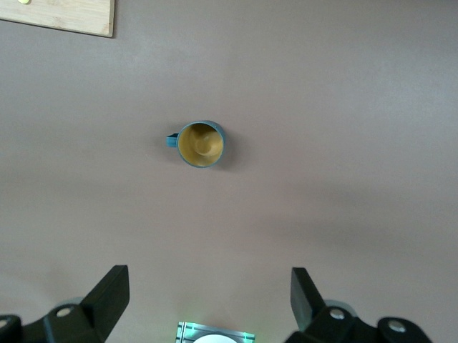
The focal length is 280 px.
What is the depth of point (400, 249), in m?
0.61
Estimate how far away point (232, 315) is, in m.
0.68
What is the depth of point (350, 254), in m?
0.62
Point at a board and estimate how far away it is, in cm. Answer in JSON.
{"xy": [89, 17], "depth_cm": 51.5}
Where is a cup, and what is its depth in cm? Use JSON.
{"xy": [199, 142], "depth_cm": 57.5}
